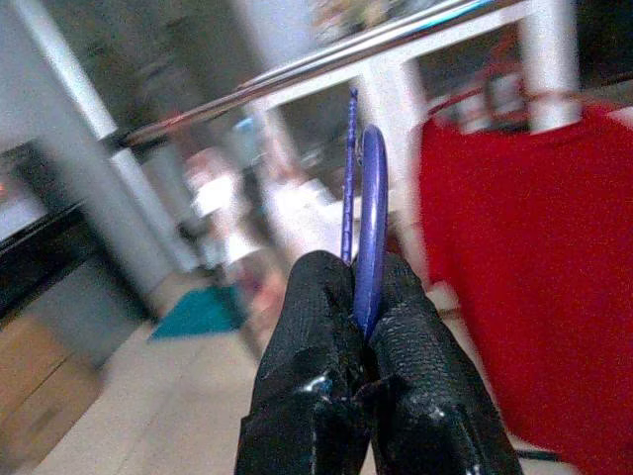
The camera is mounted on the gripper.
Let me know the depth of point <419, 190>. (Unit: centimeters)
54.8 cm from the camera.

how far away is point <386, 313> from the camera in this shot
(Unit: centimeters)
That's 7.1 cm.

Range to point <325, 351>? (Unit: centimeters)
Depth: 5.9 cm.

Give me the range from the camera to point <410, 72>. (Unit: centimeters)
About 85.6 cm from the camera.

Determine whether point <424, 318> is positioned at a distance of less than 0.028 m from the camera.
No.

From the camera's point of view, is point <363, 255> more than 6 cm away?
Yes.

